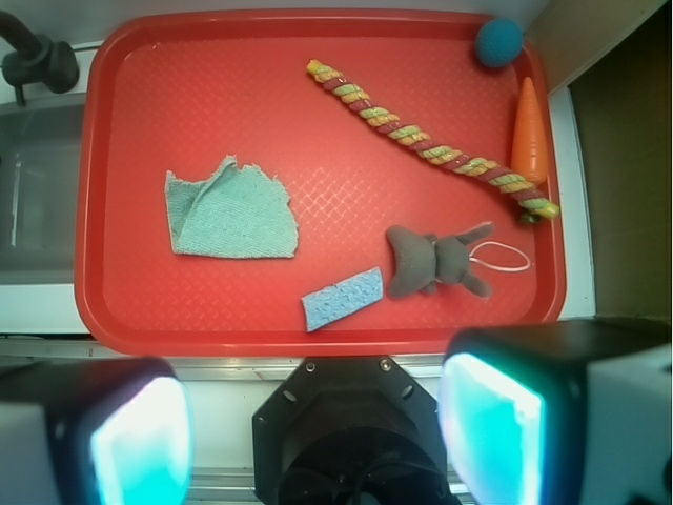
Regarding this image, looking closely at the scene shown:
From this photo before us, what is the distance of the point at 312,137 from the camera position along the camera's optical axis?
303 mm

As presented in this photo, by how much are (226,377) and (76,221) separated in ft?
0.60

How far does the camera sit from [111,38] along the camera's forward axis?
0.976 ft

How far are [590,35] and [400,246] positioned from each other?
8.79 inches

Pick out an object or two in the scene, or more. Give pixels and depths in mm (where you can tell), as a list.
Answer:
- teal ball (500, 43): 286 mm
- tray (117, 305): 289 mm
- rope (431, 143)
- blue sponge (344, 300): 272 mm
- teal cloth (232, 214): 280 mm
- grey plush bunny (433, 262): 266 mm

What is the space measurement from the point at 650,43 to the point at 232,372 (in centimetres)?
41.5

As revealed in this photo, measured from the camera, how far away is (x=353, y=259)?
294 mm

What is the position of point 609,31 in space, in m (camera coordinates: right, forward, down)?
(0.212, 0.221, -0.165)

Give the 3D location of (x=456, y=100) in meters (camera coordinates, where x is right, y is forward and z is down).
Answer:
(0.125, 0.308, -0.143)

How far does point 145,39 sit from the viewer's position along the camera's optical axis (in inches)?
11.98

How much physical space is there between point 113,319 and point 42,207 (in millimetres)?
124

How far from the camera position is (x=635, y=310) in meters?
0.26

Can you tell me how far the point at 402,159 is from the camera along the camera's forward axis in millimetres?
302

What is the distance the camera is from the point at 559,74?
28.1 cm

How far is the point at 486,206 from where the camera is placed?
0.30m
